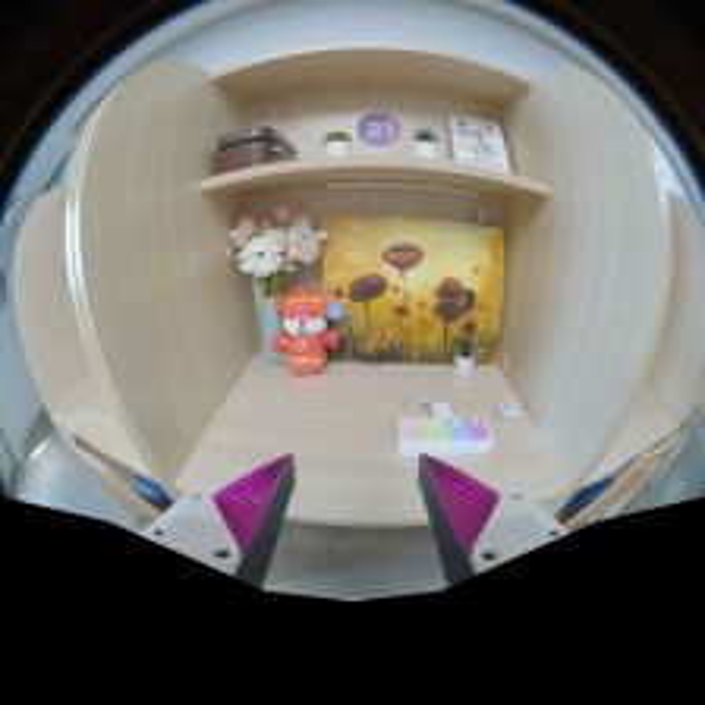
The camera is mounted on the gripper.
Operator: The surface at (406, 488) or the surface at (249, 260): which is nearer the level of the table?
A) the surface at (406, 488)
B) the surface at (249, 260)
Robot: A
